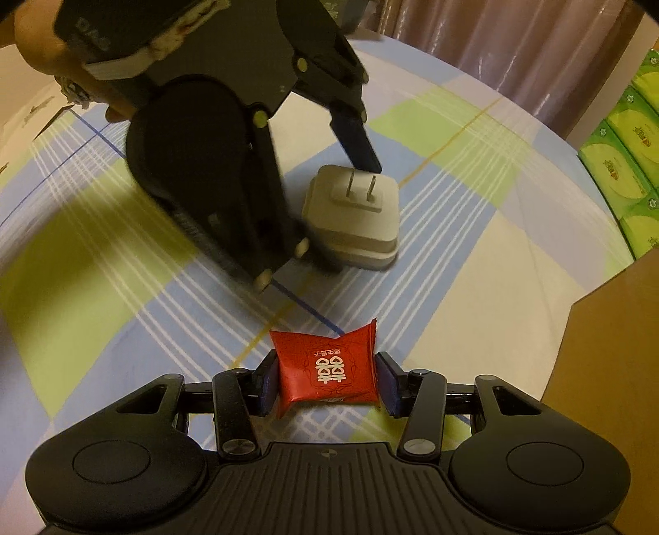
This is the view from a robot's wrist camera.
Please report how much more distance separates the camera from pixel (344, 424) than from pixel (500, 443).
10.1 cm
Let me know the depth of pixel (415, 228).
21.5 cm
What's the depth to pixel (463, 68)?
97.1 cm
